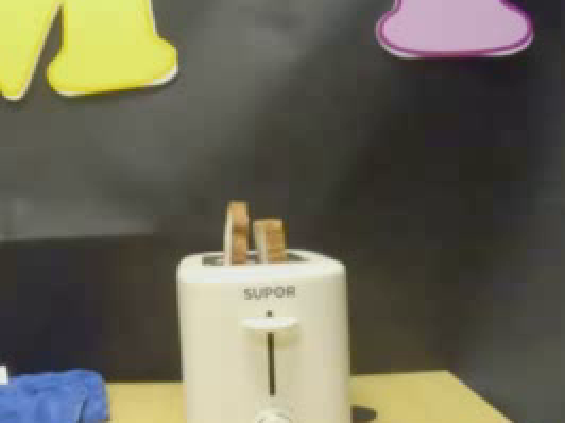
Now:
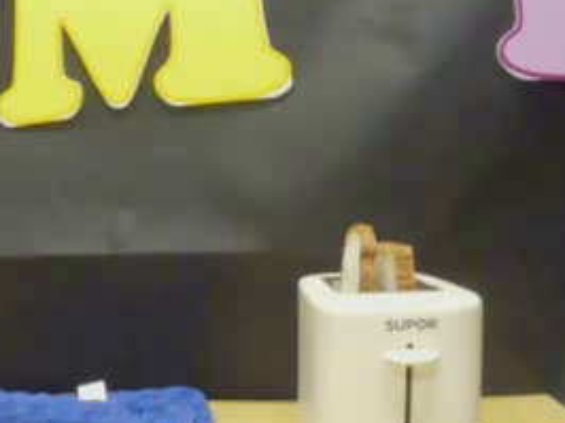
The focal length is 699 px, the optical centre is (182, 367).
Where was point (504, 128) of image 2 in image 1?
[386, 107]
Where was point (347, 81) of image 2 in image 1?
[231, 66]
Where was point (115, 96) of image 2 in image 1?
[11, 88]
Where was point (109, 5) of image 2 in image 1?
[6, 1]
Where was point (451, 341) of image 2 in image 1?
[312, 308]
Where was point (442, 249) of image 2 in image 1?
[325, 227]
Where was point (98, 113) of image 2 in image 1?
out of view
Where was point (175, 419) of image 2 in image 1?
[67, 399]
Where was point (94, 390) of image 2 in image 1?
out of view
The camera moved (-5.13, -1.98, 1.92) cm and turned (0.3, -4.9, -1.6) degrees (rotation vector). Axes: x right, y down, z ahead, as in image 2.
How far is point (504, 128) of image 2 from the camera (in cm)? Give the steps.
Same point in image 1: (386, 107)
Lens distortion: too large to triangulate
Depth ≈ 62.5 cm
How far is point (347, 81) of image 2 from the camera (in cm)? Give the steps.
Same point in image 1: (231, 66)
Lens distortion: too large to triangulate
Depth ≈ 66.5 cm
